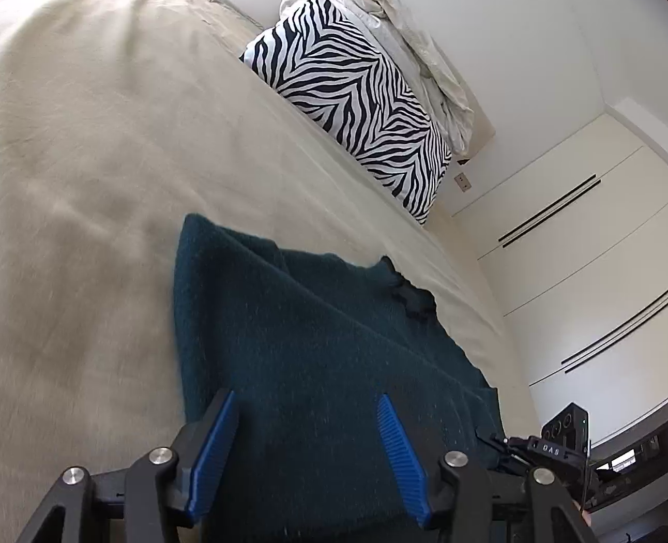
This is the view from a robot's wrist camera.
Q: Guess how far the zebra-striped pillow at (358, 95) is from the lens. Answer in inches.
A: 23.4
Q: Point to the dark teal knitted sweater.
A: (306, 328)
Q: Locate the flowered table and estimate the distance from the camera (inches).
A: can't see any flowered table
Q: Is it the spot at (534, 507) or the spot at (413, 281) that's closer to the camera?
A: spot at (534, 507)
Q: Camera distance of the spot at (320, 375)? Answer in inches.
A: 6.4
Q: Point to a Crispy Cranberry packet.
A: not in view
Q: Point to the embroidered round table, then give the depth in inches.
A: not in this picture
